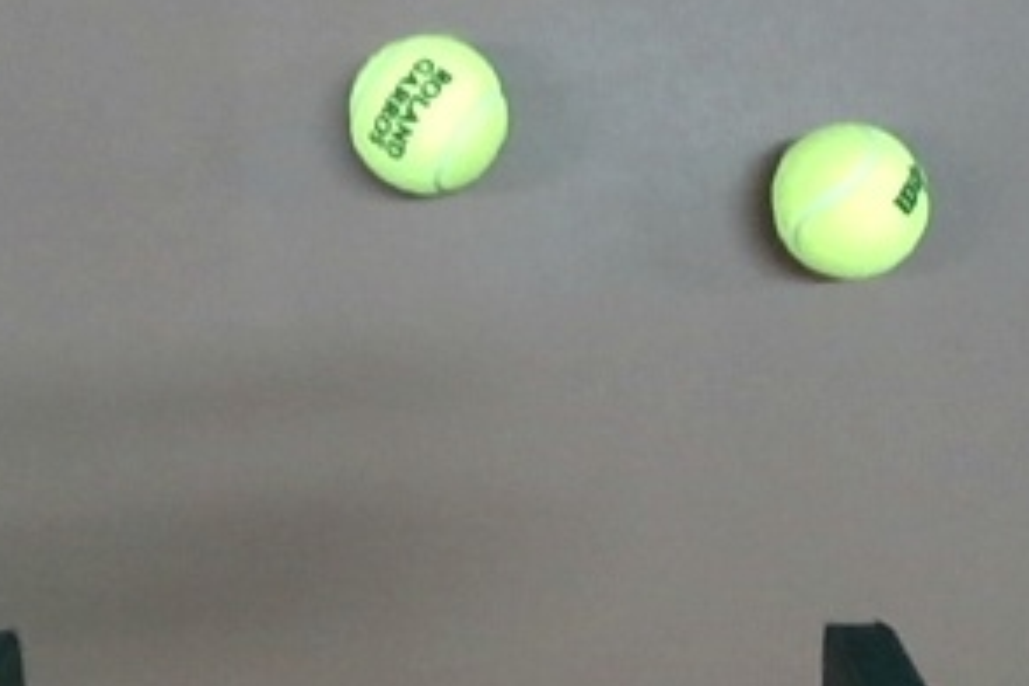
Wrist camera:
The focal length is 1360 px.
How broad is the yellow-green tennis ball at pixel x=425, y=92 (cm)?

Approximately 6.5 centimeters.

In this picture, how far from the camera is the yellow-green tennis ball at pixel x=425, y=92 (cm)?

Close to 56.6 centimeters.

